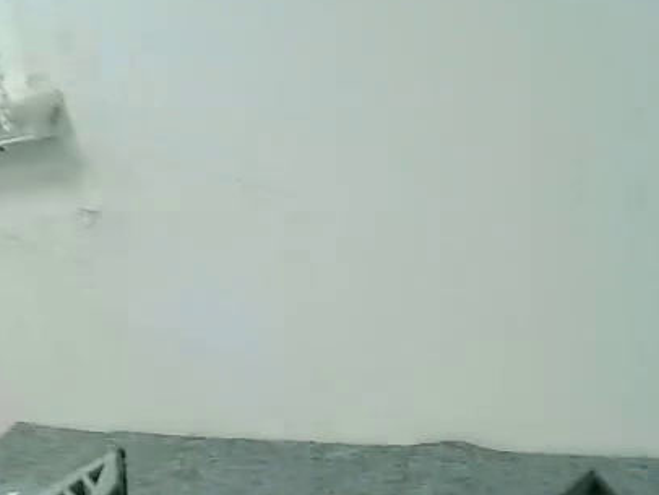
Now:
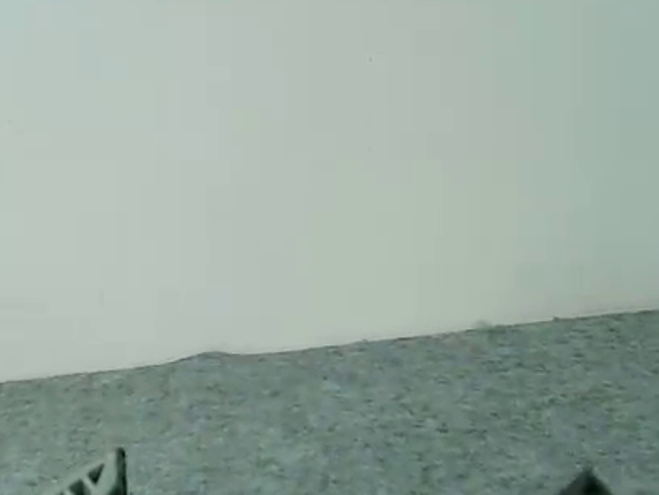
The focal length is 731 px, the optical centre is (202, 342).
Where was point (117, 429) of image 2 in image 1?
out of view
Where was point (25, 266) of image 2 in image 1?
[276, 329]
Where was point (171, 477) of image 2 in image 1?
out of view
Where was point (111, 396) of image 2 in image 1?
[345, 470]
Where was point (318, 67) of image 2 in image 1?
[625, 152]
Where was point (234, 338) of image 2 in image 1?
[486, 429]
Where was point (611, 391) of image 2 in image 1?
out of view
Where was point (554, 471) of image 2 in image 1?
out of view
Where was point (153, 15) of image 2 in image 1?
[445, 94]
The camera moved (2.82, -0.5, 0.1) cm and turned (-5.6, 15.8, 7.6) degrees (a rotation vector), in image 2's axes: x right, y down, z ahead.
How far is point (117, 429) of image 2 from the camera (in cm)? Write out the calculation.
Same point in image 1: out of view, so can't triangulate
Depth ≈ 46.8 cm
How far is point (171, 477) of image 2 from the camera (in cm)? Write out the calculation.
Same point in image 1: out of view, so can't triangulate
Depth ≈ 41.5 cm
